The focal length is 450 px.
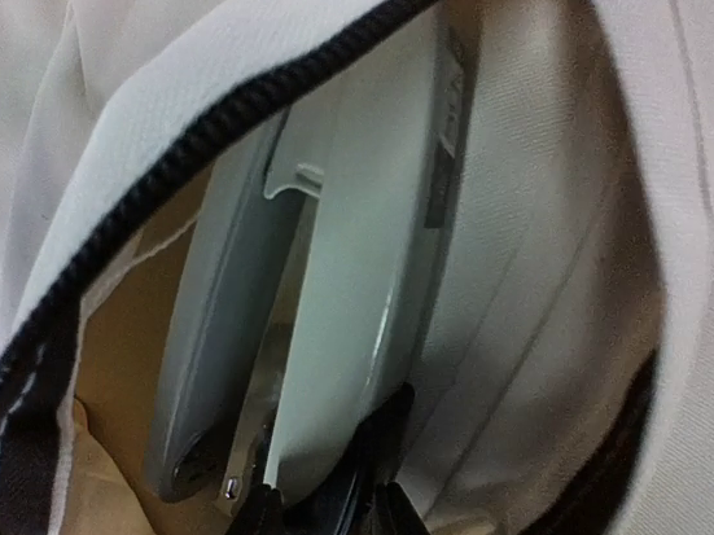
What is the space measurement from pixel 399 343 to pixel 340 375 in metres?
0.013

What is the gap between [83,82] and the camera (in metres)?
0.110

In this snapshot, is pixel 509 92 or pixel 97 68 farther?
pixel 97 68

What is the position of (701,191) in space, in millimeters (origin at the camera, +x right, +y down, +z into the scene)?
(62, -14, 63)

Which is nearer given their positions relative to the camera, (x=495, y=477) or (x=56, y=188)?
(x=495, y=477)

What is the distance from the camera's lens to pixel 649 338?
0.231 ft

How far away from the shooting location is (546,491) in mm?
79

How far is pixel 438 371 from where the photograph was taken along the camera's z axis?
9.3 cm

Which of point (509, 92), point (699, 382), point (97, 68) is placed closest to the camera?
point (699, 382)

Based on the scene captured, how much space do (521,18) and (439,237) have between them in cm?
4.9

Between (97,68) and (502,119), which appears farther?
(97,68)

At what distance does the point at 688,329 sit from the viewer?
0.210 ft

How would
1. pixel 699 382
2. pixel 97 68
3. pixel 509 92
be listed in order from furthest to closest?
pixel 97 68 → pixel 509 92 → pixel 699 382

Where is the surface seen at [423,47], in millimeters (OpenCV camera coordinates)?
(12, -38, 70)

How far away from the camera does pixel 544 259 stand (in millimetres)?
84

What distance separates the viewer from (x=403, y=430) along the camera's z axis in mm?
89

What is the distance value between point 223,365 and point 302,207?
0.039 m

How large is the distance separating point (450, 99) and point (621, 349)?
2.22 inches

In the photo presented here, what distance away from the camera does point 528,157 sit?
84mm

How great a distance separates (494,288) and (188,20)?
0.349ft

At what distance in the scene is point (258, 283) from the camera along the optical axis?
0.301 feet

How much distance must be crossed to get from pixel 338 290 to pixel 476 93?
49 millimetres

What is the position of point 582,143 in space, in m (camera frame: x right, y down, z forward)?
(0.045, -0.025, 0.080)
